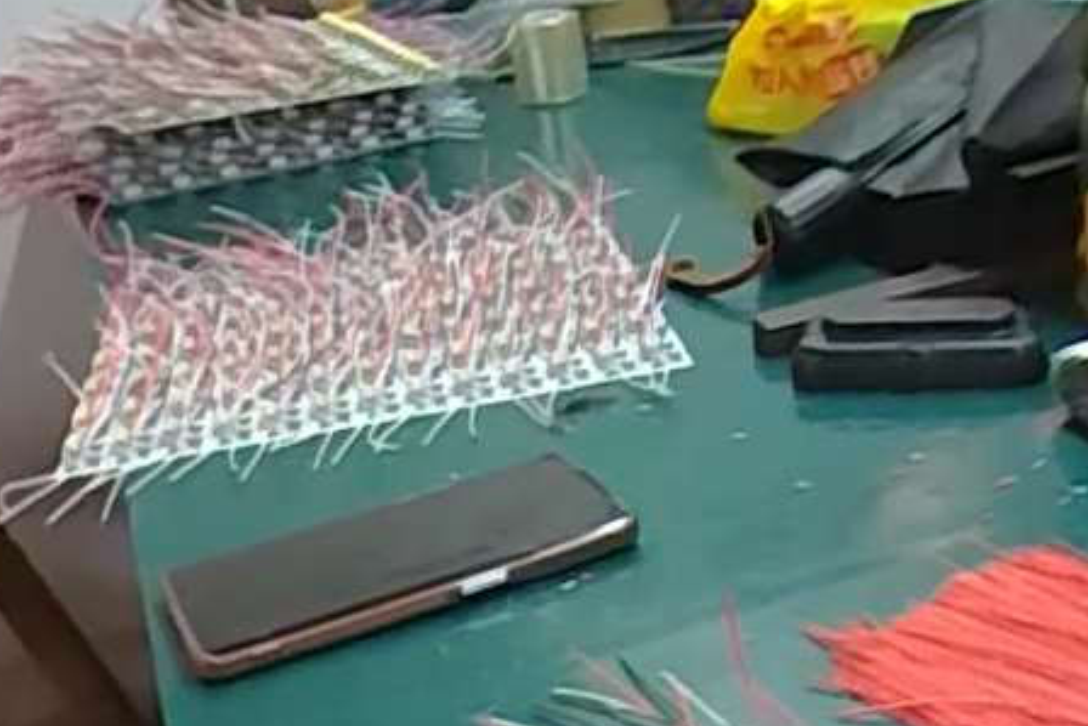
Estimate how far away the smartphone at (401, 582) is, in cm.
51.3
